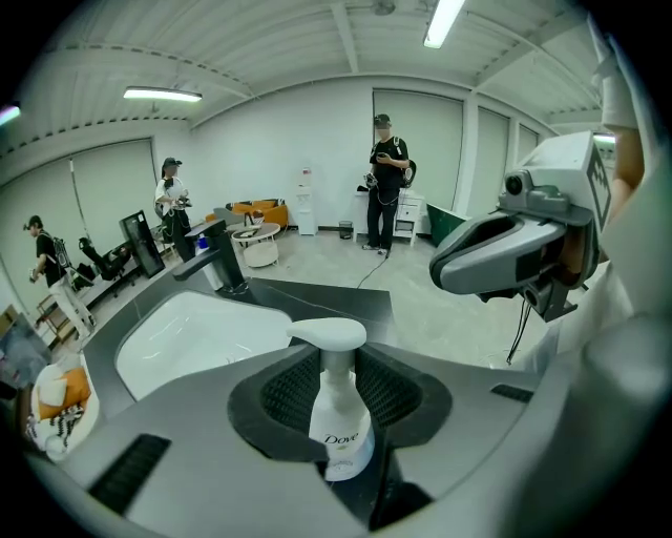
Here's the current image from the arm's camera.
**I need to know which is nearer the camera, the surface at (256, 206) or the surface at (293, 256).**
The surface at (293, 256) is the nearer one.

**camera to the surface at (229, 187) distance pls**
Estimated at 10.3 ft.

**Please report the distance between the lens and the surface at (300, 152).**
It's roughly 8.5 ft from the lens.

